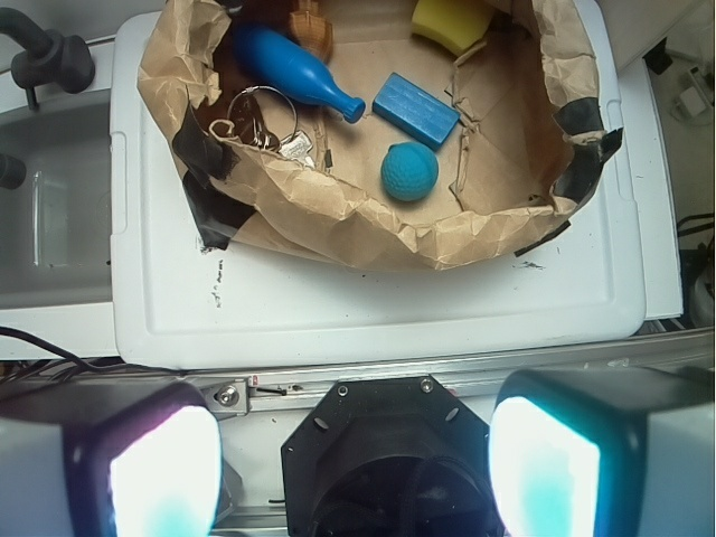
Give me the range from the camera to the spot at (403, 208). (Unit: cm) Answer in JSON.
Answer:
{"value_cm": 27.7}
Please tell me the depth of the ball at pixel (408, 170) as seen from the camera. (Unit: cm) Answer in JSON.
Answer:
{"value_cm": 25.0}
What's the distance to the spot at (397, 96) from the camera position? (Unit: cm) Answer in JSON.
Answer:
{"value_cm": 27.4}
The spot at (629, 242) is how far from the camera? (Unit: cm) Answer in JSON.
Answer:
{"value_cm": 27.1}
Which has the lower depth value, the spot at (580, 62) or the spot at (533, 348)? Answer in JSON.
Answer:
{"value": "spot at (580, 62)"}
